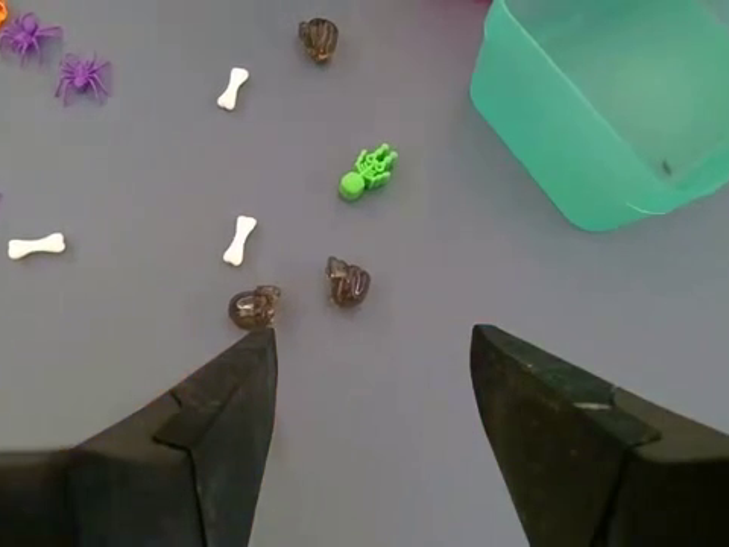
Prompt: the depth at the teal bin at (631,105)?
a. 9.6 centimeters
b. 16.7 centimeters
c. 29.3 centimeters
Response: c. 29.3 centimeters

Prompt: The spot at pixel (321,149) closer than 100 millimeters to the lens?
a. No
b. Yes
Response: a. No

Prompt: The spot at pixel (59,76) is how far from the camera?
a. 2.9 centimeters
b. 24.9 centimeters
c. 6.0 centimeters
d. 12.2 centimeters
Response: b. 24.9 centimeters

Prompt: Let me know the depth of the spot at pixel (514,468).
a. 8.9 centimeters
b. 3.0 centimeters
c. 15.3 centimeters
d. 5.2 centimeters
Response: a. 8.9 centimeters

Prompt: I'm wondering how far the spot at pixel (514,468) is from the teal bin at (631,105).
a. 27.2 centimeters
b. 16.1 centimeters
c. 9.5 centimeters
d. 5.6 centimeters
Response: a. 27.2 centimeters

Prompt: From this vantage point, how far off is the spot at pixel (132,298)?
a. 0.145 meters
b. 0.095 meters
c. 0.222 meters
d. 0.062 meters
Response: c. 0.222 meters

